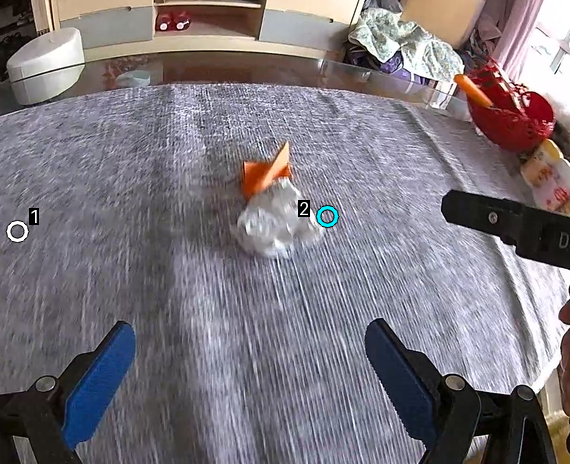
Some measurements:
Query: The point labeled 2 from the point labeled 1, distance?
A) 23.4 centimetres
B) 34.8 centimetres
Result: A
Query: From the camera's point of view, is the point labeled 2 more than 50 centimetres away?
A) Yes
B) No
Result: B
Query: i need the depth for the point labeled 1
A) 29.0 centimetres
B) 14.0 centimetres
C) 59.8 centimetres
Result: B
